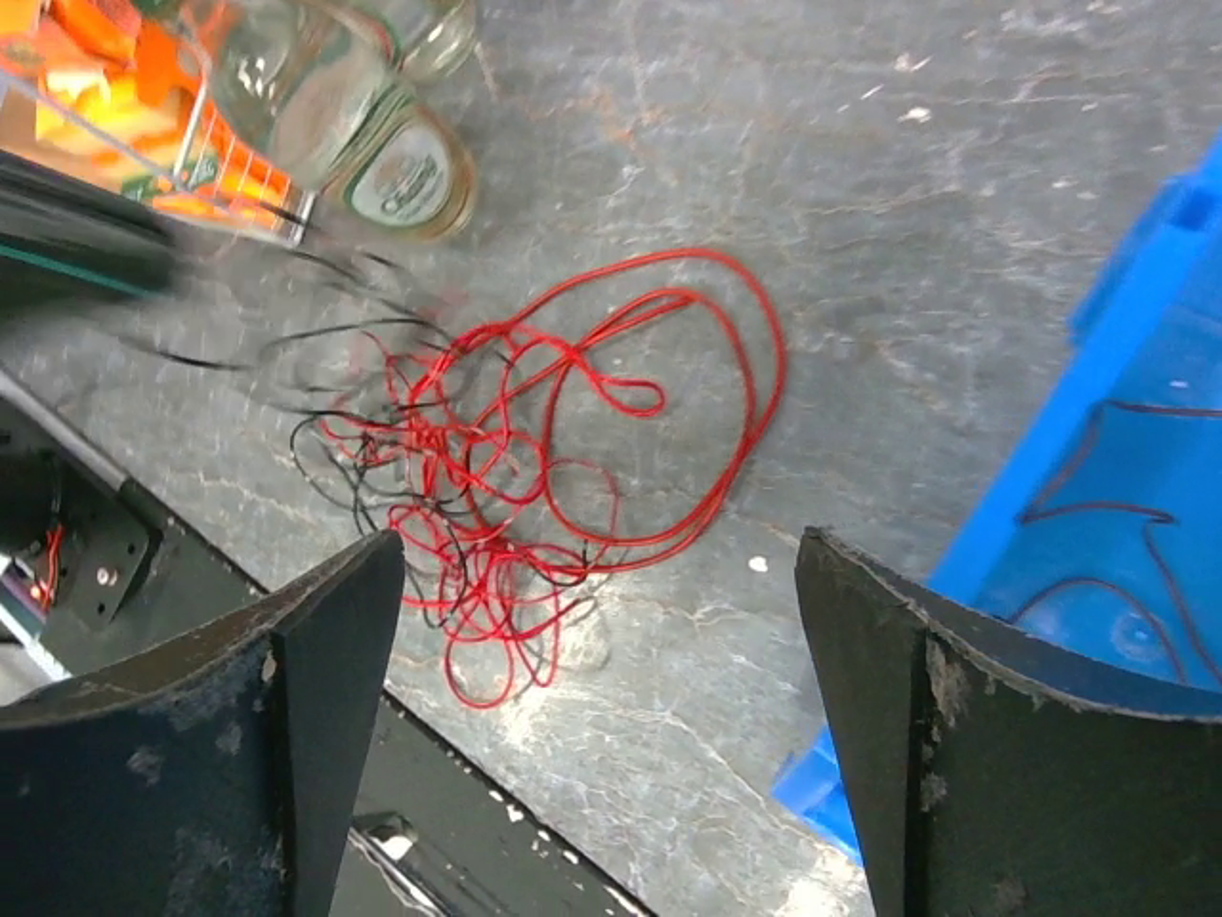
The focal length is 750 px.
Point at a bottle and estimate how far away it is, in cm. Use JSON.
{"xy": [308, 94], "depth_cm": 28.4}
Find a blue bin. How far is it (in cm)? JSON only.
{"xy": [1083, 549], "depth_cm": 27.2}
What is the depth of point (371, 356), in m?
0.398
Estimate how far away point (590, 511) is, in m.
0.344
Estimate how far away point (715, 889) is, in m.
0.306
